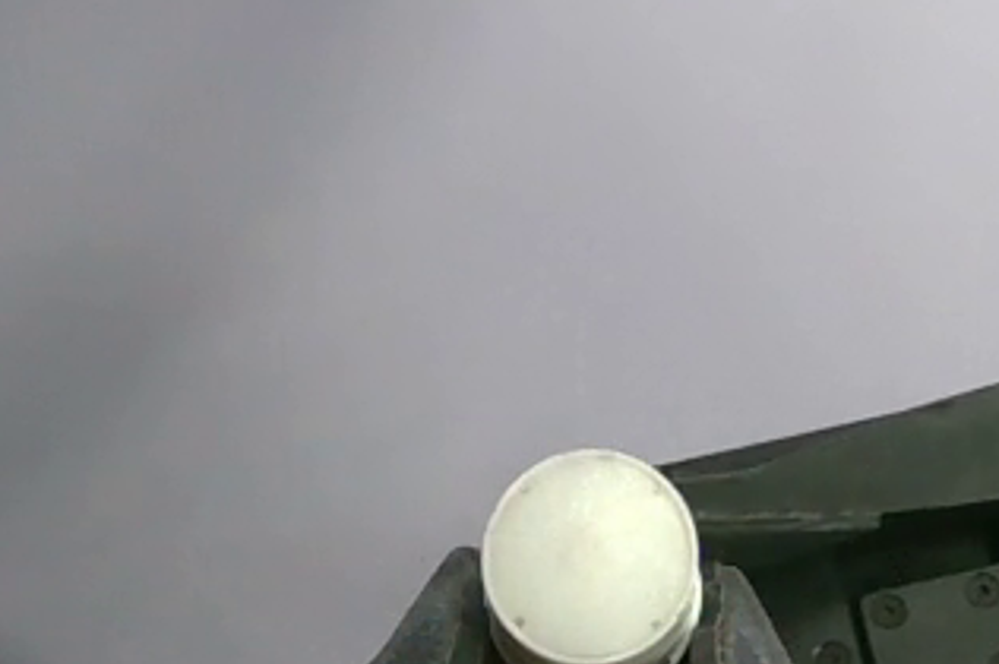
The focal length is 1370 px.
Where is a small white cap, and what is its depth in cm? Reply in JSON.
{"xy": [592, 548], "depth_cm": 11.1}
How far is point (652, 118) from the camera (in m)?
0.740
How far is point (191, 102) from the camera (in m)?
0.725
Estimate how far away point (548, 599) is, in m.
0.110
